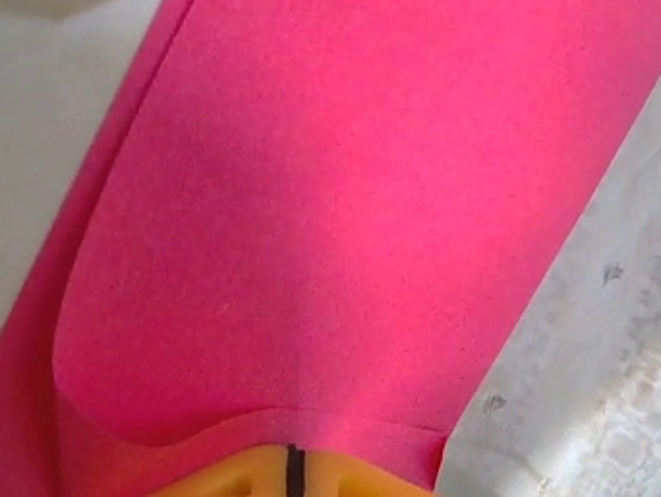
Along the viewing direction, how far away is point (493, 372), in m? Measured from the camera, point (493, 372) is 0.147 m away.
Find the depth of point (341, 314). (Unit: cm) From the viewpoint of this photo, point (341, 314) is 9.3 cm away.
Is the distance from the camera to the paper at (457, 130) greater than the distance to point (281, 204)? Yep
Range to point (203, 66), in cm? In this image, the depth of point (203, 66) is roughly 6.0 cm.
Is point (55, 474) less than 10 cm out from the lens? Yep
